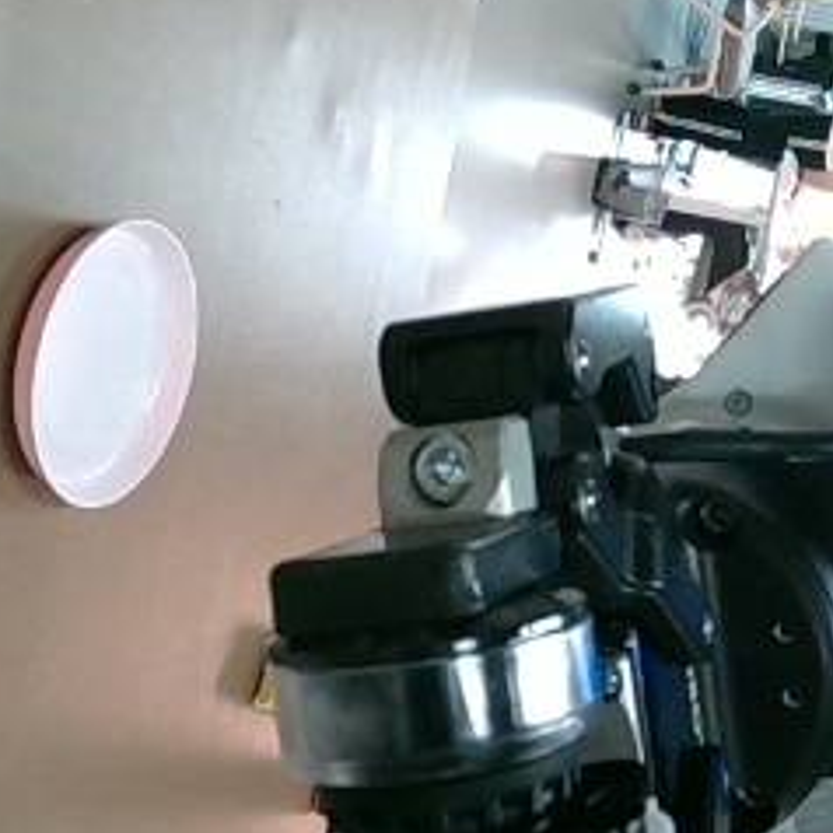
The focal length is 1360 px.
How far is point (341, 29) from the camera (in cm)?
116.0
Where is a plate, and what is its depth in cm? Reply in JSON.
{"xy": [106, 355], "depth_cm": 88.8}
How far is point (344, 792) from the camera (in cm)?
14.3
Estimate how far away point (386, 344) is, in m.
0.175
